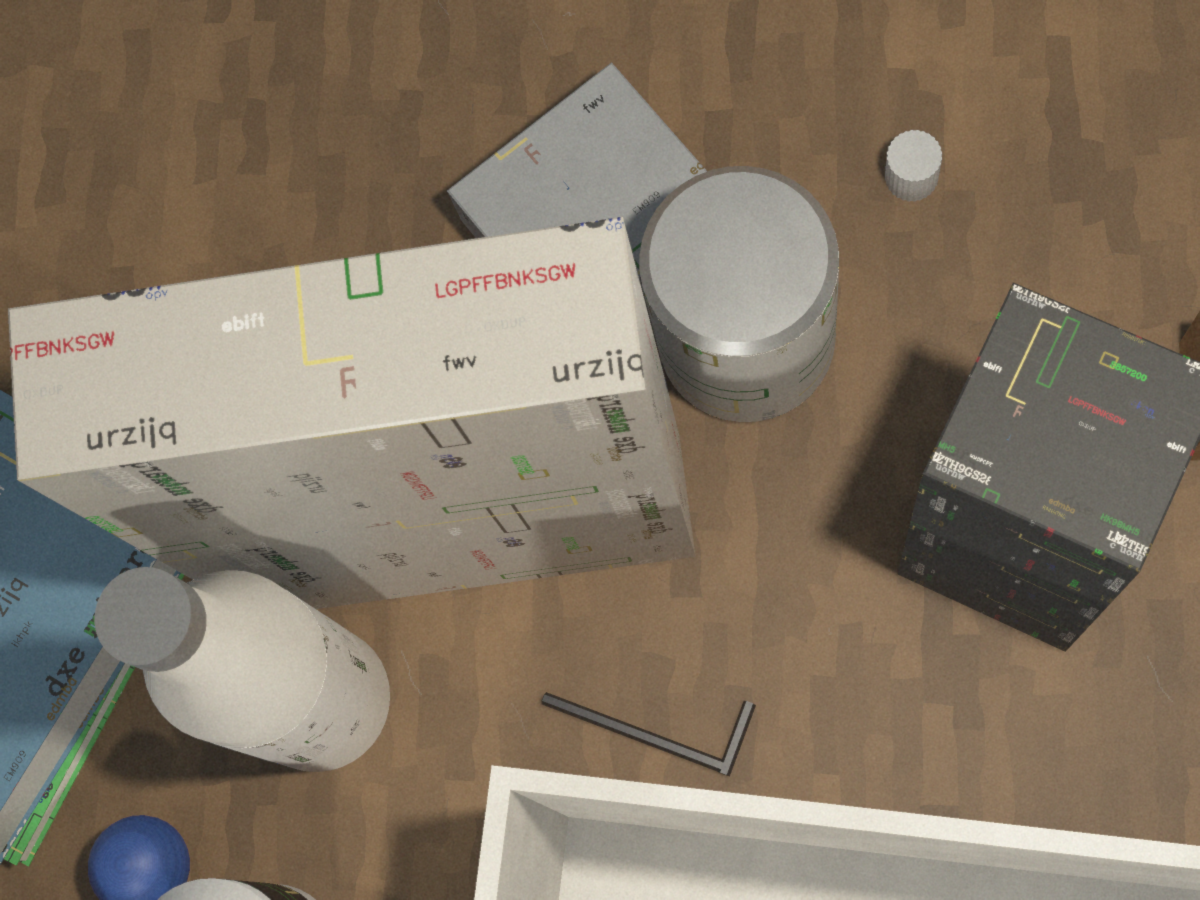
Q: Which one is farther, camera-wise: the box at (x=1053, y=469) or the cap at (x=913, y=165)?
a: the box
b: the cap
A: b
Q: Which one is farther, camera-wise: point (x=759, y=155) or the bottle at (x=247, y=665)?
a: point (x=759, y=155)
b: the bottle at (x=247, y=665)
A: a
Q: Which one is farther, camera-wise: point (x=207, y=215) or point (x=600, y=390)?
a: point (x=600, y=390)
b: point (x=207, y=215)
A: b
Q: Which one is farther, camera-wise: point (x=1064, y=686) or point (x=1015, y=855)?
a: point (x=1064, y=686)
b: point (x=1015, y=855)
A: a
